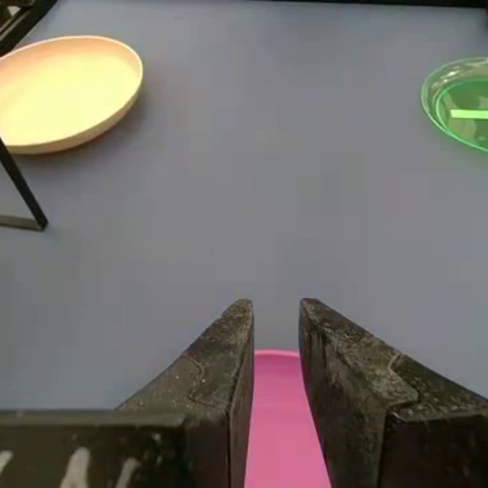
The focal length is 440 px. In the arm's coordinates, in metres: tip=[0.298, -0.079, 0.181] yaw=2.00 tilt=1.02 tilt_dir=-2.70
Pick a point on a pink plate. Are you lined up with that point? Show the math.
Pink plate: at (285, 458)
Where the gripper would land if lowered vertically: (264, 480)
Offset right in the image ≈ 0.013 m
Offset up in the image ≈ 0.011 m
Image right, in the arm's axes = (cos(yaw), sin(yaw)) = (cos(2.00), sin(2.00)) = (-0.416, 0.909)
Image up, in the arm's axes = (-sin(yaw), cos(yaw)) = (-0.909, -0.416)
Move = offset right × image right + offset up × image up = 0.013 × (-0.416, 0.909) + 0.011 × (-0.909, -0.416) = (-0.015, 0.007) m
New position = tip + move = (0.298, -0.079) + (-0.015, 0.007) = (0.283, -0.072) m
Distance to move = √((-0.015)² + 0.007²) = 0.017 m
Lined up (within 0.02 m)? 0.017 < 0.02, so yes
